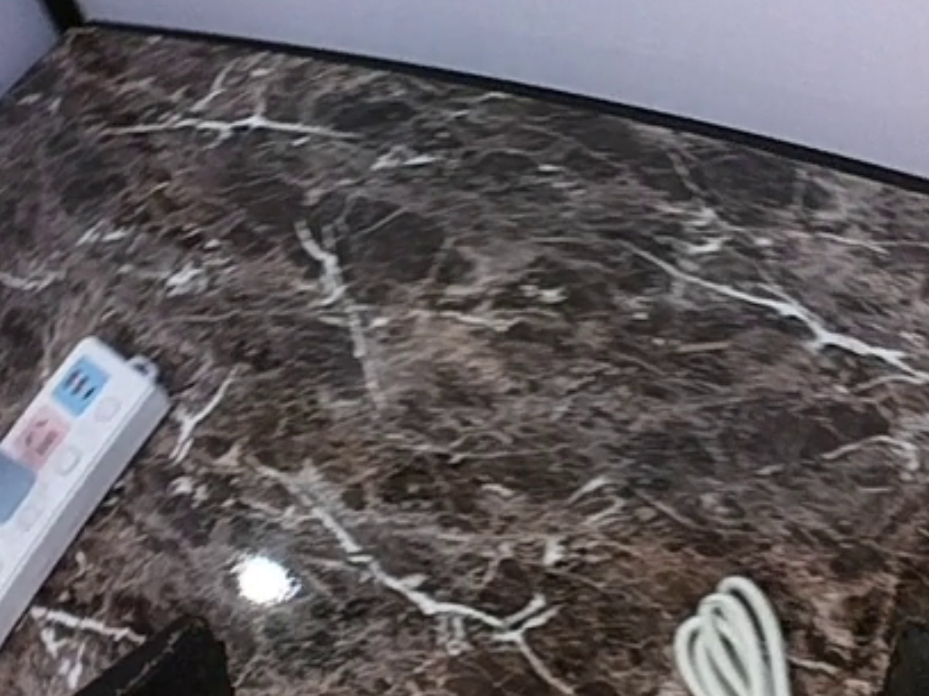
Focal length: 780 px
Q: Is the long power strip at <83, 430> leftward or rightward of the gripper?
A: Left.
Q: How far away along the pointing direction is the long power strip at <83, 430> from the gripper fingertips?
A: 10.6 inches.
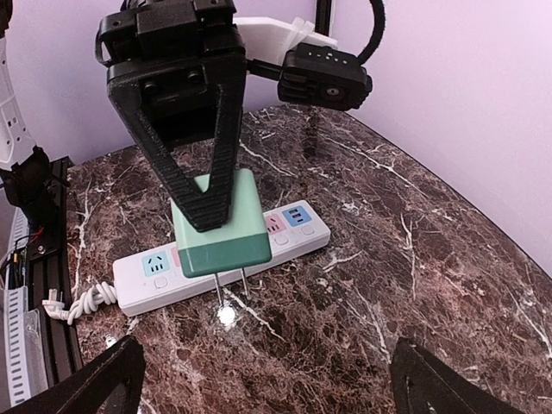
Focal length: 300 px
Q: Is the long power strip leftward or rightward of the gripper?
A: Left.
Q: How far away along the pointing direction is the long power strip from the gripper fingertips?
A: 8.2 inches.
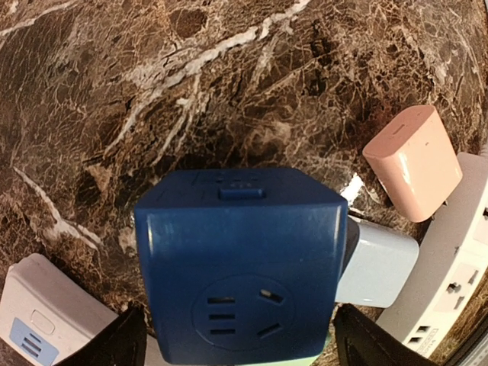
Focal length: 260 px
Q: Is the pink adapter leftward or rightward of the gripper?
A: Right.
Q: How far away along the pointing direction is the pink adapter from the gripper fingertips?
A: 1.2 inches.
